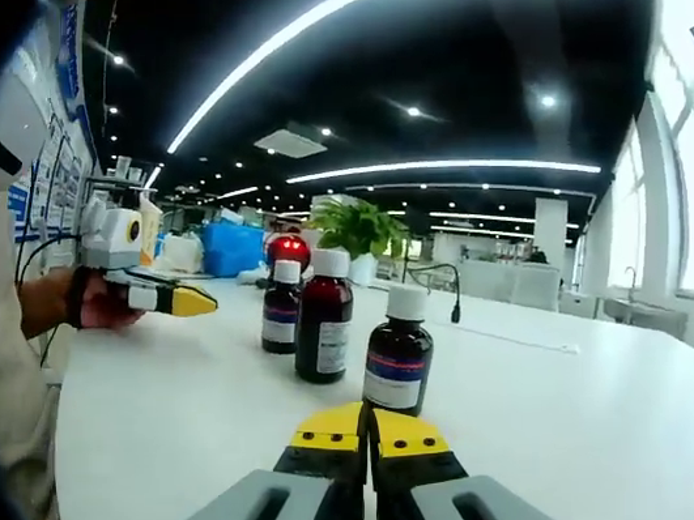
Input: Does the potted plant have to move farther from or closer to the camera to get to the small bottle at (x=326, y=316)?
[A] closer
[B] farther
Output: [A]
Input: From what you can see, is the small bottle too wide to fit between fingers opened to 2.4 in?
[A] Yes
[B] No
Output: [B]
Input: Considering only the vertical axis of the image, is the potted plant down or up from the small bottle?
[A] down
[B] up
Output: [B]
